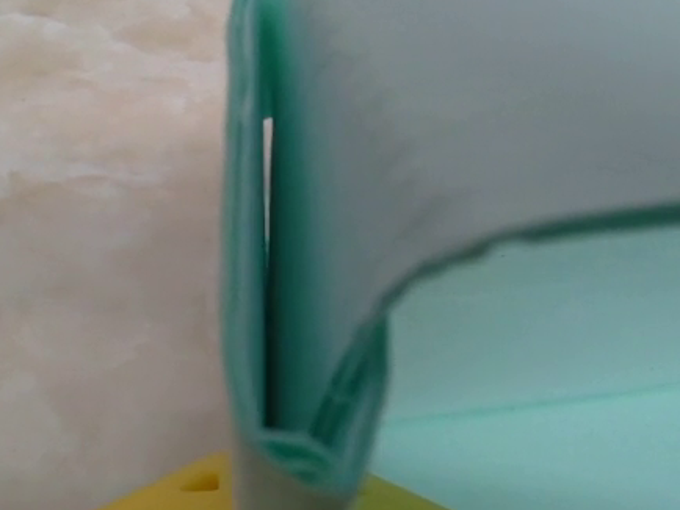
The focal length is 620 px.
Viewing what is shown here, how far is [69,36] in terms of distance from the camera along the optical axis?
0.19 m

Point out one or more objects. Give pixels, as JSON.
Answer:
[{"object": "paper box", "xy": [517, 89]}]

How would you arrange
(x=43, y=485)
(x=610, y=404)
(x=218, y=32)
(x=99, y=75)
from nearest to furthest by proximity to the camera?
1. (x=43, y=485)
2. (x=610, y=404)
3. (x=99, y=75)
4. (x=218, y=32)

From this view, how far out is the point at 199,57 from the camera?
197 millimetres

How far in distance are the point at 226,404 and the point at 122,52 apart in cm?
12.3

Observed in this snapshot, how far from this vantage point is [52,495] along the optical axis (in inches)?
4.62

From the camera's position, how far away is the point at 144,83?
0.613ft

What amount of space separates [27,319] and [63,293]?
0.034 ft

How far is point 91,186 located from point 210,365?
0.204 feet

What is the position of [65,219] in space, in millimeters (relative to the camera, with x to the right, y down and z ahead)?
(-72, -9, 154)

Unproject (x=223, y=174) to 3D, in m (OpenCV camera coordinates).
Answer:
(-0.033, -0.022, 0.170)

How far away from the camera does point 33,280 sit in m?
0.14

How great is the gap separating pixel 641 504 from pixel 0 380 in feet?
0.45

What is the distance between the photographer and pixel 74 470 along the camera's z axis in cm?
12.1

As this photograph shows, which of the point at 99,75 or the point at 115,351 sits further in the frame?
the point at 99,75

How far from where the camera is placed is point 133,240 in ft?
0.51

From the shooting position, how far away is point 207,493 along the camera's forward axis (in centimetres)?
7.6

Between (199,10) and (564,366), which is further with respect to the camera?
(199,10)
